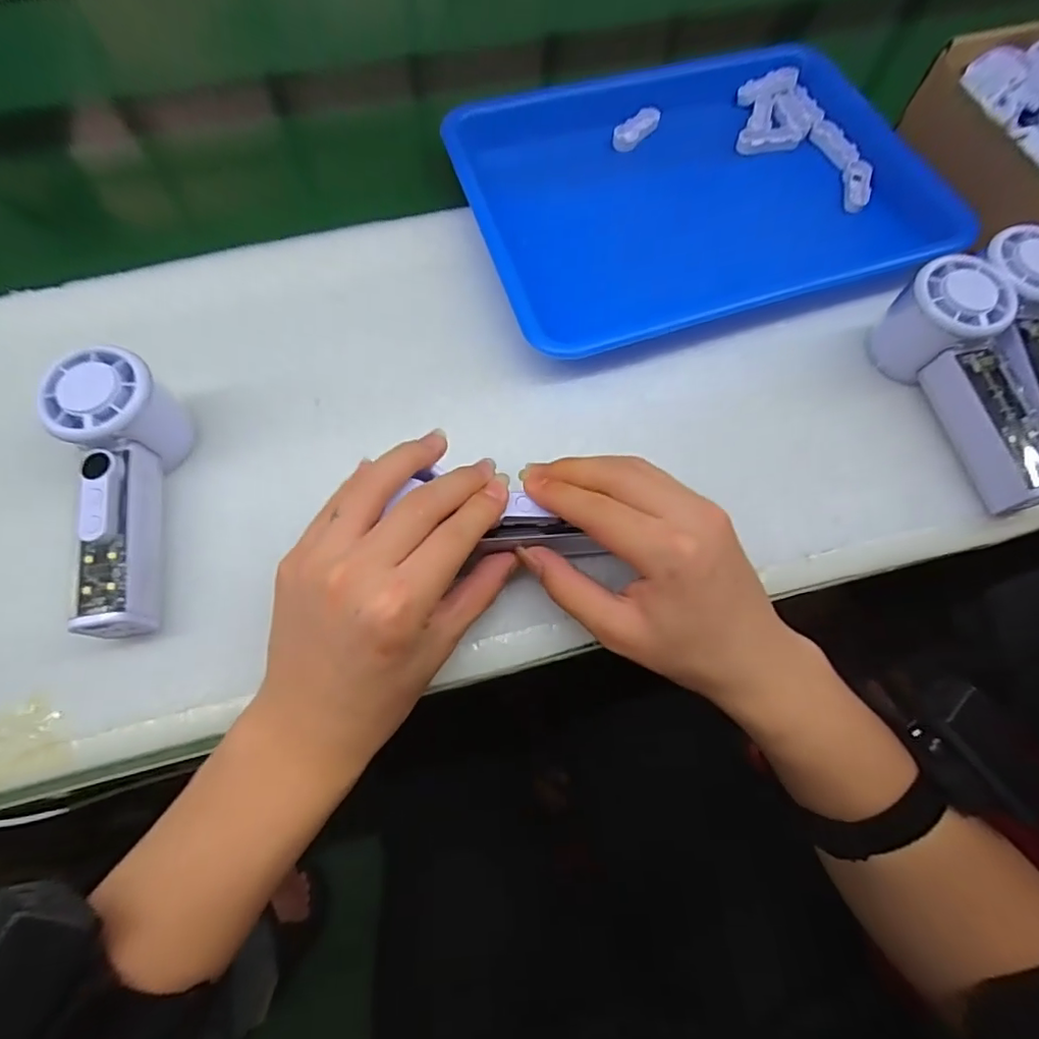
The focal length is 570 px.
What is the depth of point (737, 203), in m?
0.421
